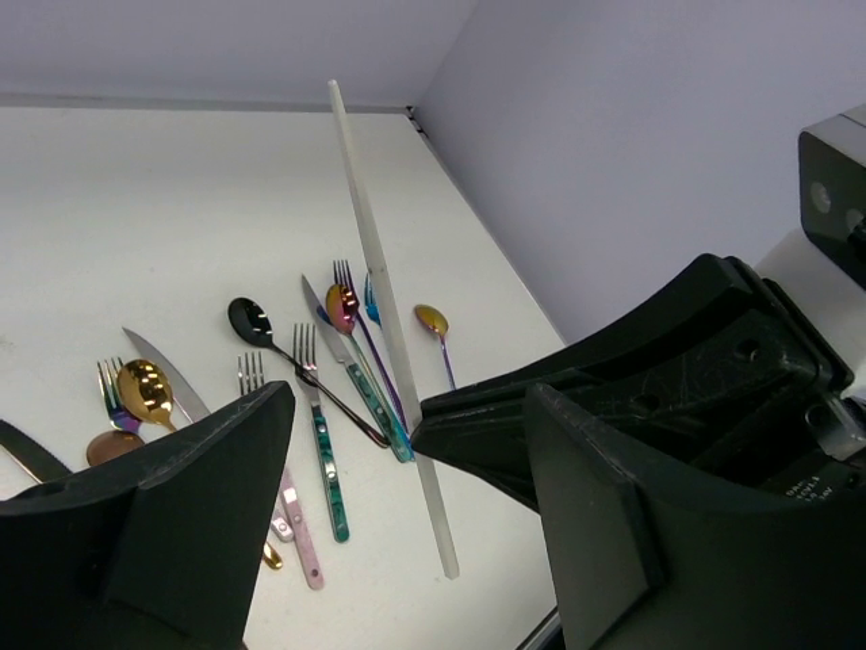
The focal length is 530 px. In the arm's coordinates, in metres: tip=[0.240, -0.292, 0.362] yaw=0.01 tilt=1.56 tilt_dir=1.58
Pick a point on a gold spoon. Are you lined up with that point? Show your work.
Gold spoon: at (142, 387)
Spot straight below the gripper: (186, 608)
Error right in the image: about -0.081 m
Error up in the image: about 0.149 m
Image right, in the arm's axes = (cos(yaw), sin(yaw)) = (cos(0.01), sin(0.01)) = (1.000, 0.010)
Image up, in the arm's axes = (-sin(yaw), cos(yaw)) = (-0.010, 1.000)
Move = error right * image right + error up * image up = -0.081 * (1.000, 0.010) + 0.149 * (-0.010, 1.000) = (-0.082, 0.148) m
Target = tip + move = (0.240, -0.292) + (-0.082, 0.148) = (0.158, -0.144) m
Length of the move = sqrt((-0.082)^2 + 0.148^2) = 0.169 m
Lined up (within 0.02 m)? 0.169 >= 0.02, so no
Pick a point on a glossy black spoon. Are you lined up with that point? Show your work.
Glossy black spoon: at (251, 318)
Spot straight below the gripper: (186, 608)
Error right in the image: about -0.015 m (measured parallel to the ground, though from here the point appears right of the landing spot)
Error up in the image: about 0.249 m
Image right, in the arm's axes = (cos(yaw), sin(yaw)) = (cos(0.01), sin(0.01)) = (1.000, 0.010)
Image up, in the arm's axes = (-sin(yaw), cos(yaw)) = (-0.010, 1.000)
Move = error right * image right + error up * image up = -0.015 * (1.000, 0.010) + 0.249 * (-0.010, 1.000) = (-0.017, 0.249) m
Target = tip + move = (0.240, -0.292) + (-0.017, 0.249) = (0.223, -0.043) m
Length of the move = sqrt((-0.017)^2 + 0.249^2) = 0.250 m
Lined up (within 0.02 m)? 0.250 >= 0.02, so no
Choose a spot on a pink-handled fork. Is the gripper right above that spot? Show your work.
Pink-handled fork: at (287, 505)
Spot straight below the gripper: (186, 608)
Error right in the image: about 0.058 m
Error up in the image: about 0.085 m
Image right, in the arm's axes = (cos(yaw), sin(yaw)) = (cos(0.01), sin(0.01)) = (1.000, 0.010)
Image up, in the arm's axes = (-sin(yaw), cos(yaw)) = (-0.010, 1.000)
Move = error right * image right + error up * image up = 0.058 * (1.000, 0.010) + 0.085 * (-0.010, 1.000) = (0.057, 0.086) m
Target = tip + move = (0.240, -0.292) + (0.057, 0.086) = (0.297, -0.206) m
Length of the move = sqrt(0.057^2 + 0.086^2) = 0.103 m
Lined up (within 0.02 m)? 0.103 >= 0.02, so no
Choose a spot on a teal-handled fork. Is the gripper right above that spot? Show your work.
Teal-handled fork: at (321, 434)
Spot straight below the gripper: (186, 608)
Error right in the image: about 0.077 m
Error up in the image: about 0.156 m
Image right, in the arm's axes = (cos(yaw), sin(yaw)) = (cos(0.01), sin(0.01)) = (1.000, 0.010)
Image up, in the arm's axes = (-sin(yaw), cos(yaw)) = (-0.010, 1.000)
Move = error right * image right + error up * image up = 0.077 * (1.000, 0.010) + 0.156 * (-0.010, 1.000) = (0.075, 0.157) m
Target = tip + move = (0.240, -0.292) + (0.075, 0.157) = (0.315, -0.135) m
Length of the move = sqrt(0.075^2 + 0.157^2) = 0.174 m
Lined up (within 0.02 m)? 0.174 >= 0.02, so no
